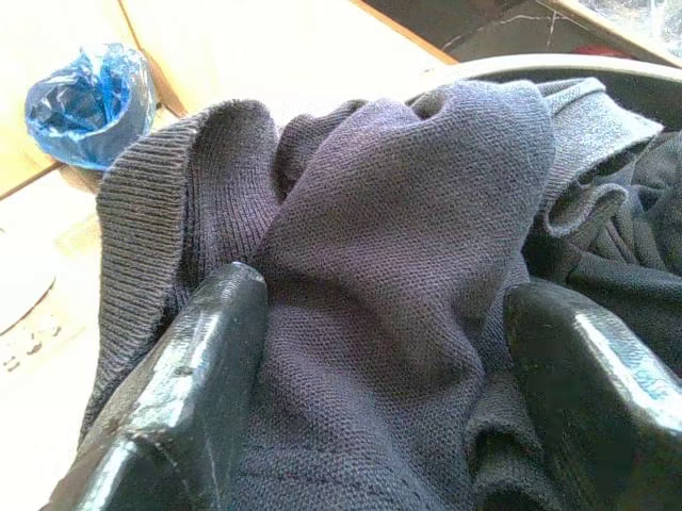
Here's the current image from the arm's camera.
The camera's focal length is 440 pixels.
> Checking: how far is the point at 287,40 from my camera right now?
52.6 cm or so.
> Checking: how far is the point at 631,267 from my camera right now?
12.7 cm or so.
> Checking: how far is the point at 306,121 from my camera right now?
12.0 cm or so.
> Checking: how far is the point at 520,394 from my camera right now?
9.3 cm or so.
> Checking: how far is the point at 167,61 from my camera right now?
84.5 cm or so.
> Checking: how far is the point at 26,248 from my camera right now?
88.7 cm or so.
